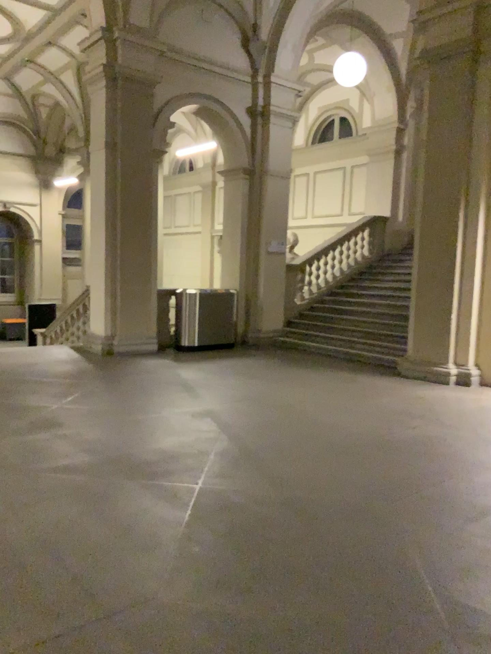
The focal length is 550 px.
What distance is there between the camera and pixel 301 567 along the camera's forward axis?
2.51 metres

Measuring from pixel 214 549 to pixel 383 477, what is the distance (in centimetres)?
147

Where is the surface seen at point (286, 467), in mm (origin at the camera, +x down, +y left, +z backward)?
(1023, -290, -3777)

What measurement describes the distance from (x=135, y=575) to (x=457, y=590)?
4.63 feet

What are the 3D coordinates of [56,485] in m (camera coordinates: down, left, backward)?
(1.01, 1.14, -3.31)

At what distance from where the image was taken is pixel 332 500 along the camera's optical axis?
3260 mm

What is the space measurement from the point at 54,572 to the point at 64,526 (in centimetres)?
42

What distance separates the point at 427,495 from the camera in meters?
3.39

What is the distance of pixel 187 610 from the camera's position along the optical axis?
217 cm

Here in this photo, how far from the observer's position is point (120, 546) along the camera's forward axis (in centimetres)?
262

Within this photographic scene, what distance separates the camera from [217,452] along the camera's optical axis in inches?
159

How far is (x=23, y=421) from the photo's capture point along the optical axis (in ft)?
15.0

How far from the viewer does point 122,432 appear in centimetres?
441

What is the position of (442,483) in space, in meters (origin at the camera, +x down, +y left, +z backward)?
(1.07, -1.30, -3.59)

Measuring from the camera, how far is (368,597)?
2291mm
